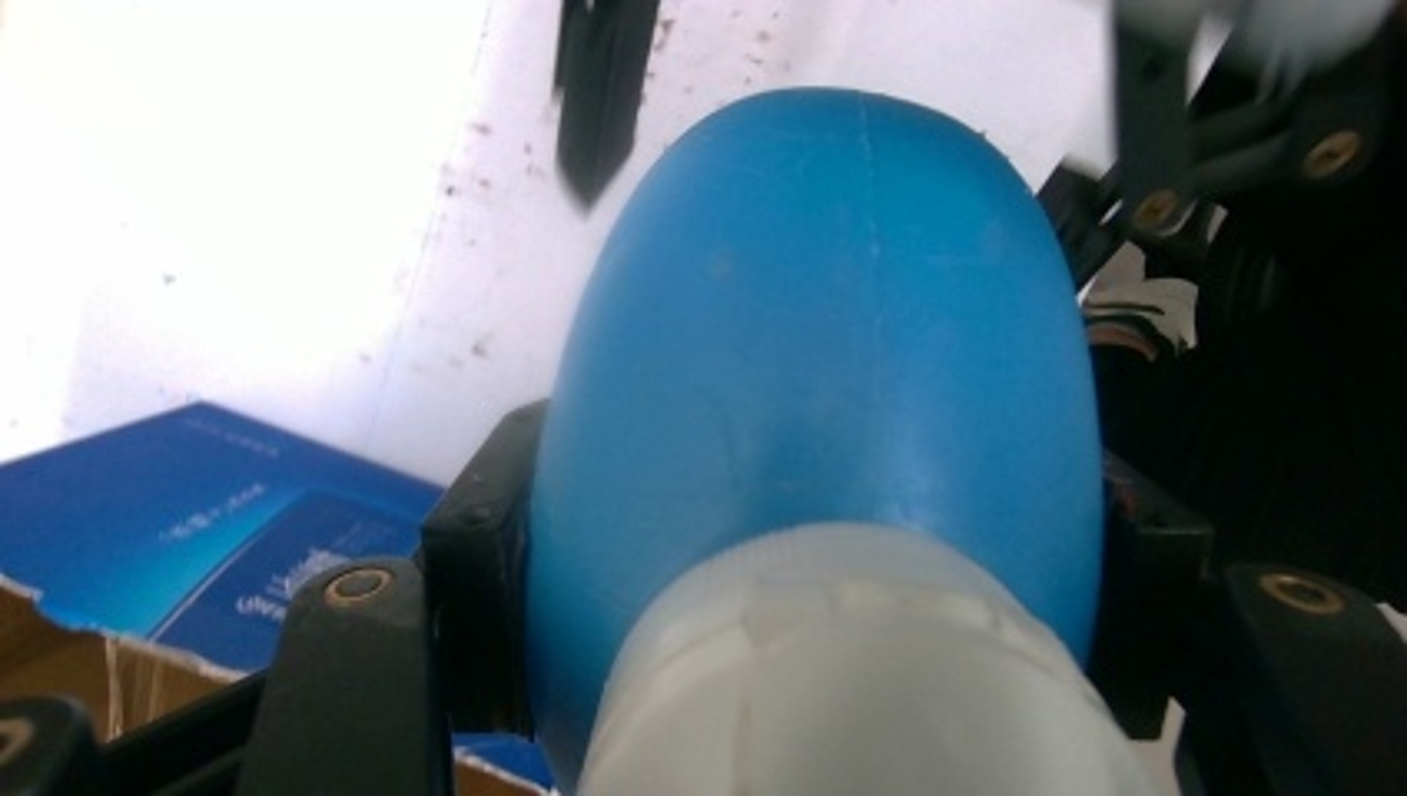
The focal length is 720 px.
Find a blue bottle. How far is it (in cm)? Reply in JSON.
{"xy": [827, 359], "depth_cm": 6.9}
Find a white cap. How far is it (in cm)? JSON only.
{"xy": [837, 668], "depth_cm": 4.9}
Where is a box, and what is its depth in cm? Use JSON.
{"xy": [174, 522], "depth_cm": 27.0}
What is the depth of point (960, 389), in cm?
7.0
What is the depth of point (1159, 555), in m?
0.074
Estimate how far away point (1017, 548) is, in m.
0.069
